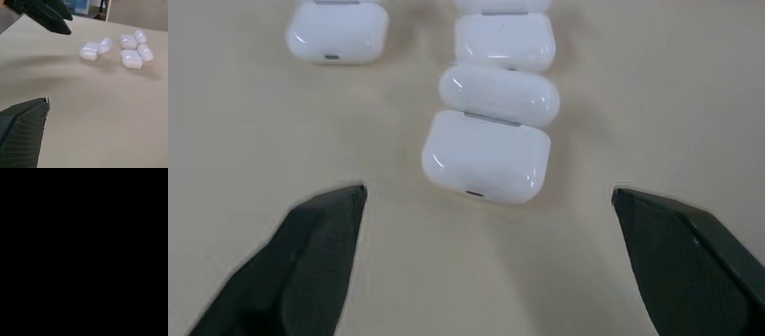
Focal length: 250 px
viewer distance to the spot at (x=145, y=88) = 388 millimeters
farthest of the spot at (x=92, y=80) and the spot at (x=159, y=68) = The spot at (x=159, y=68)
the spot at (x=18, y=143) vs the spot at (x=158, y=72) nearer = The spot at (x=18, y=143)
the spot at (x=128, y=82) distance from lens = 398 millimeters
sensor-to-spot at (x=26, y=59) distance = 406 millimeters
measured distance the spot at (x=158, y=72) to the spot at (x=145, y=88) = 80 millimeters
